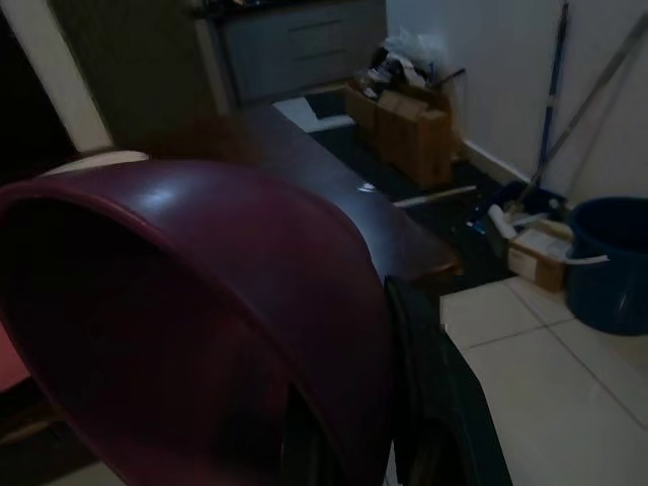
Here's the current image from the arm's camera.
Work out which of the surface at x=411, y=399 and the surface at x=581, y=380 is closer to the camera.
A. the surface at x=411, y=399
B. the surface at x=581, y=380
A
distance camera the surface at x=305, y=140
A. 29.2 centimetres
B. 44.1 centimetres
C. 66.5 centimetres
C
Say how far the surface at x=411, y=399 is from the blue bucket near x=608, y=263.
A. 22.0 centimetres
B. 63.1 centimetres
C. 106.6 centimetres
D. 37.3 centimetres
C
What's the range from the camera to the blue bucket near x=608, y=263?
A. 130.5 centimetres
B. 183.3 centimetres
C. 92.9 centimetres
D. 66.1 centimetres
C
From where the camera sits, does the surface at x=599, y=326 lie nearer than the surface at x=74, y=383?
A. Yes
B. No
B
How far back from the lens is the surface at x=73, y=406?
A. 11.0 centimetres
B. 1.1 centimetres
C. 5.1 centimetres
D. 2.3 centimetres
A
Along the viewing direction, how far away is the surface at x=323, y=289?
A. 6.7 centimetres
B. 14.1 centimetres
A
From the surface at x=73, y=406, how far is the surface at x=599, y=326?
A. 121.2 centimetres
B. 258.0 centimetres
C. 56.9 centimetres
A
